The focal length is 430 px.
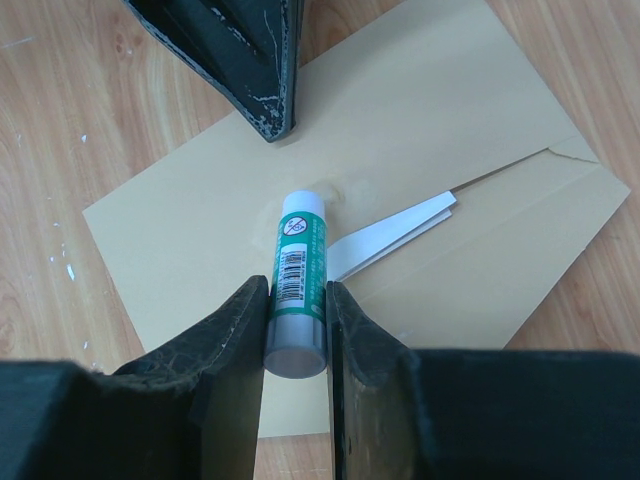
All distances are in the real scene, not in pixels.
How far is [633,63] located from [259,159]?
168 millimetres

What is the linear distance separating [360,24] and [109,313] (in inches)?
7.39

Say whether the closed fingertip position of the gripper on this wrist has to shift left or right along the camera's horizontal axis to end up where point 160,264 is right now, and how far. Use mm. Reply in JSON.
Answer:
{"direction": "left", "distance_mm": 70}

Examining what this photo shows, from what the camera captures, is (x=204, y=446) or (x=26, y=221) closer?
(x=204, y=446)

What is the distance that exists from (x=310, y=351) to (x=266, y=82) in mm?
114

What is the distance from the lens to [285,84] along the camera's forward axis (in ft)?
0.581

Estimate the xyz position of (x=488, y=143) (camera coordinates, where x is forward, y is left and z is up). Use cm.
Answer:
(18.9, -7.4, 4.3)

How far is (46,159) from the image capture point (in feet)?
0.739

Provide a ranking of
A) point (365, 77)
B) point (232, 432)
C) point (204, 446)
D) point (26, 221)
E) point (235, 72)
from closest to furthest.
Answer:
point (204, 446)
point (232, 432)
point (235, 72)
point (365, 77)
point (26, 221)

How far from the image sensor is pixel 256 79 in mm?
178

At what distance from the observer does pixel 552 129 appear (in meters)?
0.186

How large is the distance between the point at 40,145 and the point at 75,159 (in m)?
0.023

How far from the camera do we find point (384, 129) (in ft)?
0.645

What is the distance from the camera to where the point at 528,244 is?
18.5 cm

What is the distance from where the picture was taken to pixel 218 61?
175 millimetres

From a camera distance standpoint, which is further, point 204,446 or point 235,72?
point 235,72

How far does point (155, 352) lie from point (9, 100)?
0.733 feet

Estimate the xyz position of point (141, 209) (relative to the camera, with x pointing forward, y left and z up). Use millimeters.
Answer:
(214, 90, 15)

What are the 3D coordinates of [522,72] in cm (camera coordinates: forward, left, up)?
(18.9, -8.9, 7.4)

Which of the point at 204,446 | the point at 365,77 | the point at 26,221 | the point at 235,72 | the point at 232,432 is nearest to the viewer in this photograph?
the point at 204,446

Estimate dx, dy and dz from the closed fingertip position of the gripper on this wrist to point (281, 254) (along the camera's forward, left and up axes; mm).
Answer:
(1, 5, 12)

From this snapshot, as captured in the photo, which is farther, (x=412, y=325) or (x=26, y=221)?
(x=26, y=221)

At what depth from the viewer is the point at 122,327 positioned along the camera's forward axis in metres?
0.213

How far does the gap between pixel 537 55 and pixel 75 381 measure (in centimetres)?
21.3

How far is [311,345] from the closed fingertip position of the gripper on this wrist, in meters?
0.029

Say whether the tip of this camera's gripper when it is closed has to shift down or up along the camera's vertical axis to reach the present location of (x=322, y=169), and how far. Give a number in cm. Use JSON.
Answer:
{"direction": "up", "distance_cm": 5.0}

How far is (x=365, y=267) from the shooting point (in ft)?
0.640
